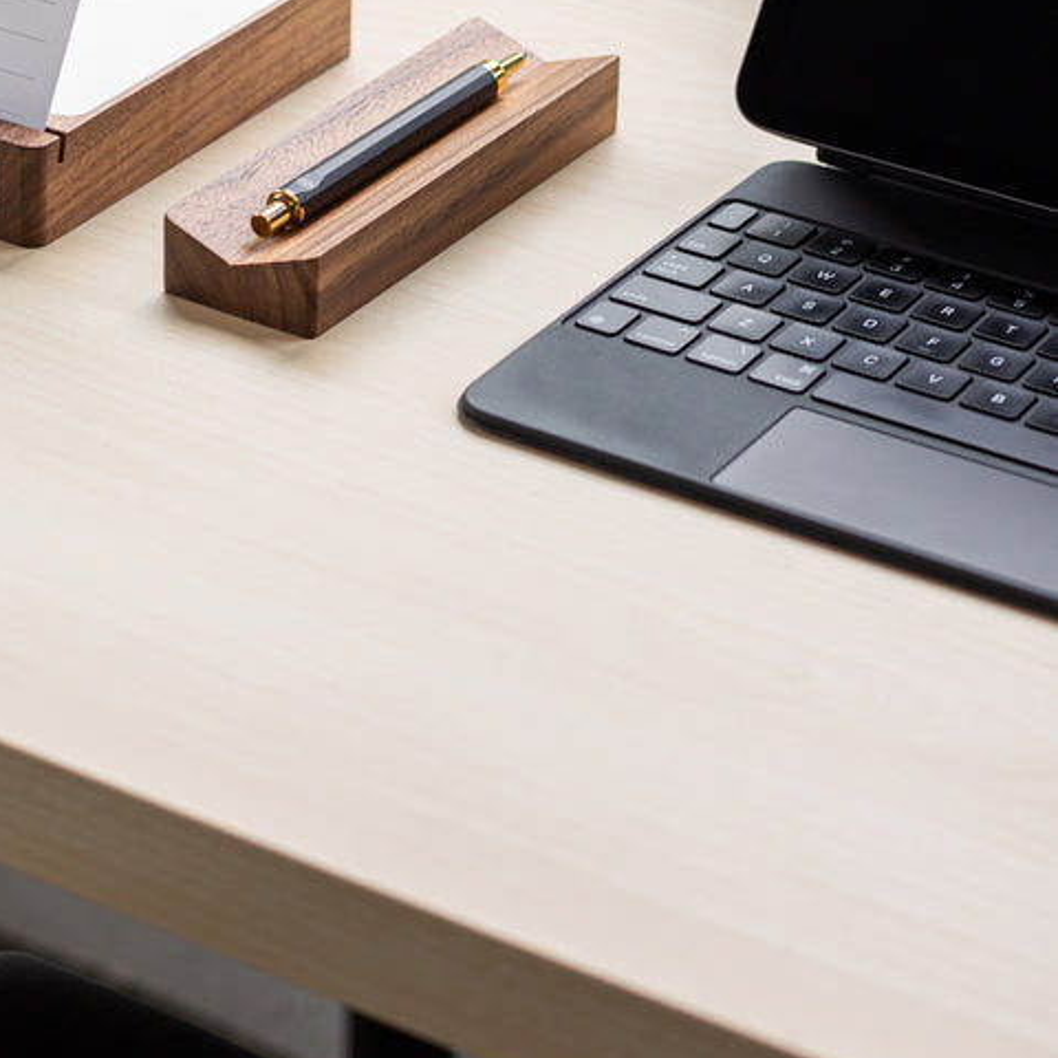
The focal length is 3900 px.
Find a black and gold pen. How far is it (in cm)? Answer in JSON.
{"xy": [384, 146], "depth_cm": 108.4}
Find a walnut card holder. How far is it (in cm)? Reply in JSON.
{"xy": [67, 148], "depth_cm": 108.0}
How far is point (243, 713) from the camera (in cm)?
91.4
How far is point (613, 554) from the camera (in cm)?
96.3
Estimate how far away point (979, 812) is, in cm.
89.1
